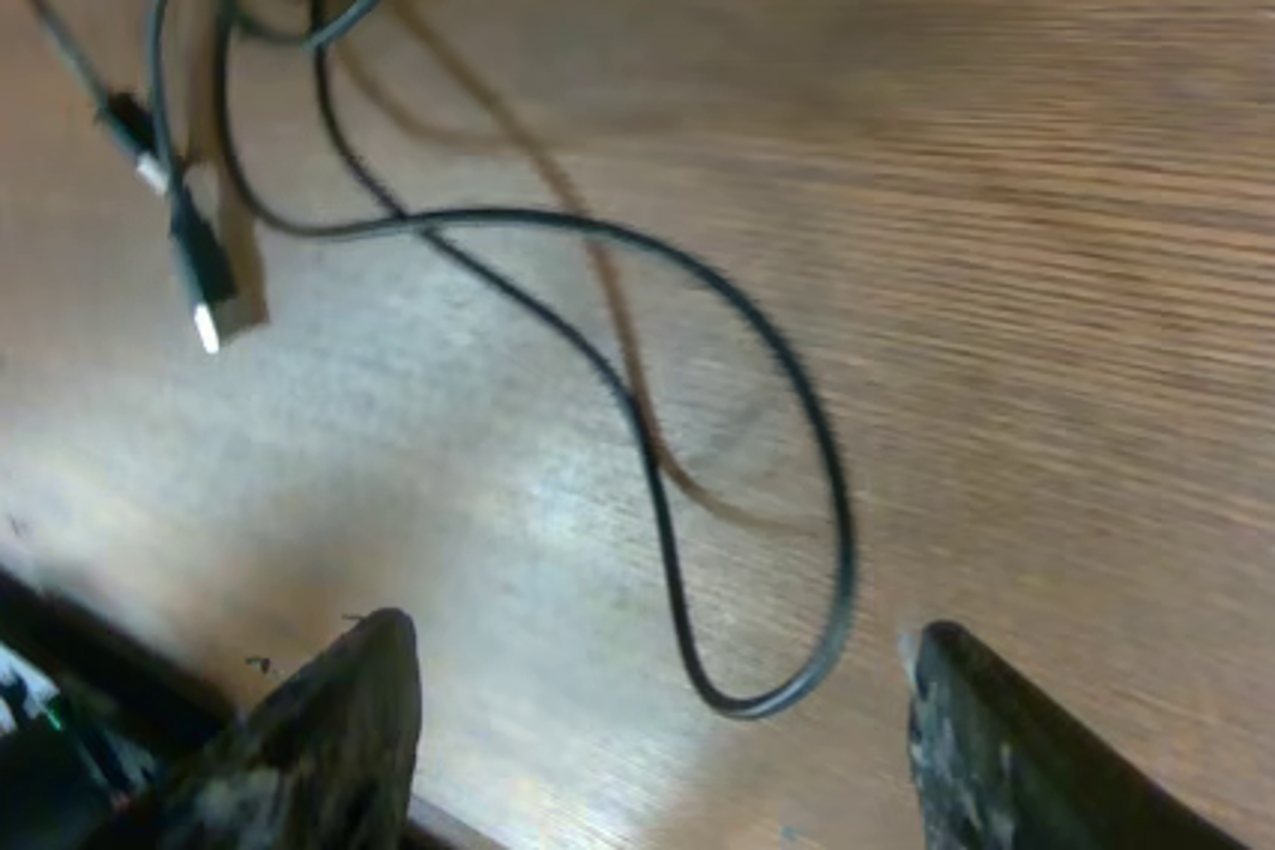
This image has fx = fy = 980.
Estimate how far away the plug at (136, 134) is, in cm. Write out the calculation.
True span: about 2.8 cm
Edge pixels: (109, 100), (169, 175)
Span in pixels = sqrt((169 - 109)^2 + (175 - 100)^2) = 96 px
Distance from the camera = focal length * true span / span in pixels = 980 * 2.8 / 96 = 28.6 cm
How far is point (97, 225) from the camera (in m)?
0.337
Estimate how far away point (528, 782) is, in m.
0.293
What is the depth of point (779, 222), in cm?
18.5
